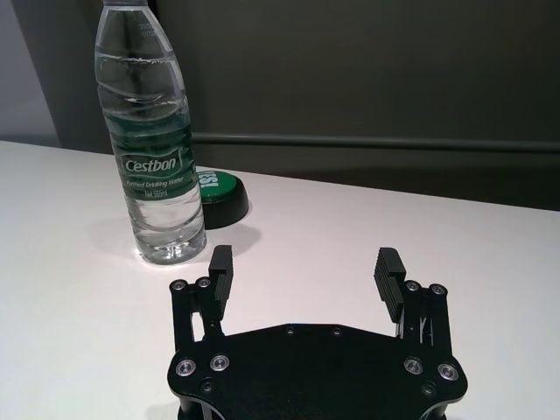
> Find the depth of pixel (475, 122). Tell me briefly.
The distance from the camera to pixel (475, 122) is 0.828 m.
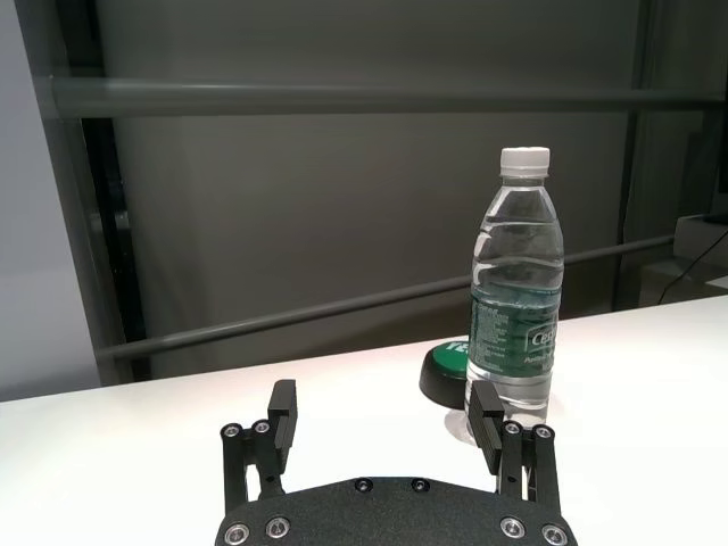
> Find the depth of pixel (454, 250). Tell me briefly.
The distance from the camera to pixel (454, 250) is 1.085 m.
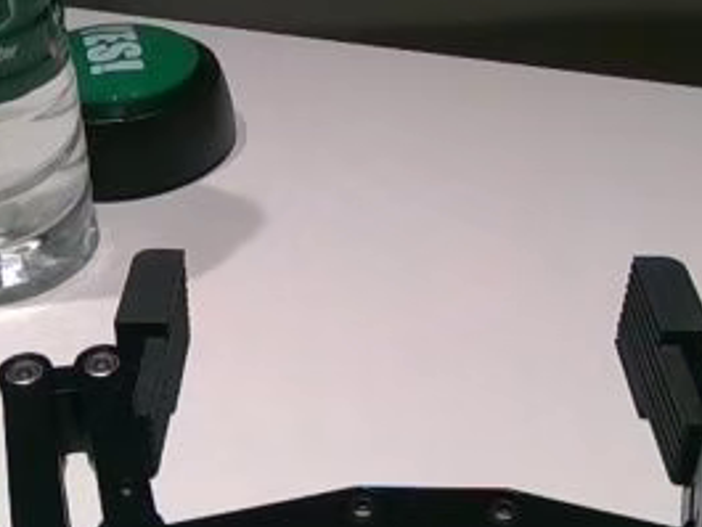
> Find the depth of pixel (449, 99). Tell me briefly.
The distance from the camera to pixel (449, 99) is 0.422 m.
